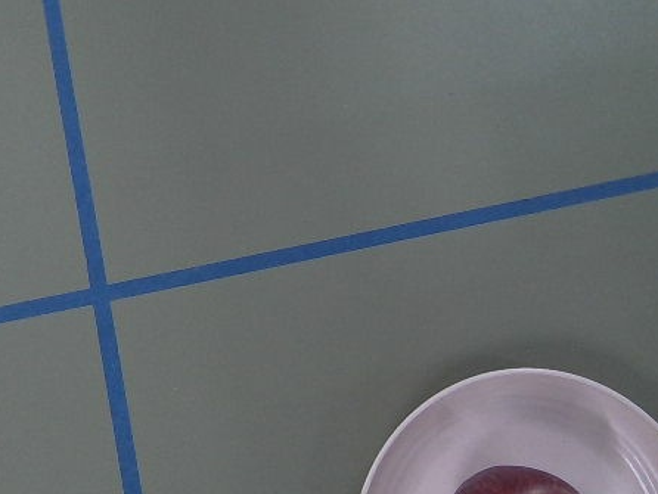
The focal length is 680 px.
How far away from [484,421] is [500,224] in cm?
12.0

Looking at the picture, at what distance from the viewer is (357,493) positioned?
386 millimetres

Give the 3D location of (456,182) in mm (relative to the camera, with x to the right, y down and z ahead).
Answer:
(79, -40, 430)

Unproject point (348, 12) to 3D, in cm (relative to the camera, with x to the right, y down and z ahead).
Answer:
(1.3, -15.2, 45.3)

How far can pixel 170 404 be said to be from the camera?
392 millimetres

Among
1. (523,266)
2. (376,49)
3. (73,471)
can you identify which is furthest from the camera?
(376,49)

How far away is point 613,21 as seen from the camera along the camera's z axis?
0.459 meters

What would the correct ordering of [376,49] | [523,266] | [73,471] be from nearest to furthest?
[73,471]
[523,266]
[376,49]

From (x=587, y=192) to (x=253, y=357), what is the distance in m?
0.232

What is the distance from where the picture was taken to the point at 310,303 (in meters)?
0.409

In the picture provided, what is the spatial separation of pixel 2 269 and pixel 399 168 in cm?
24.7

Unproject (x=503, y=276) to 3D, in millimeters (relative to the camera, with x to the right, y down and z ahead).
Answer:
(107, 18, 418)

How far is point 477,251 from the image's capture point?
42.1 cm

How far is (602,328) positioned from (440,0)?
0.767 ft

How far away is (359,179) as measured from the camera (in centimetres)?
42.8

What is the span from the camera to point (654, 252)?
0.425m

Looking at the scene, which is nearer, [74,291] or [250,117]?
[74,291]

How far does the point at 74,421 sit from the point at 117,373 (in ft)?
0.116

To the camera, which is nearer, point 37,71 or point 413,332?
point 413,332

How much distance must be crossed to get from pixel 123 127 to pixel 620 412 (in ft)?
1.114

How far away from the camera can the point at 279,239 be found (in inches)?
16.44

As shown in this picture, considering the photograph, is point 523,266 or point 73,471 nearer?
point 73,471

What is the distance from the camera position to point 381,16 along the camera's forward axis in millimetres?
453
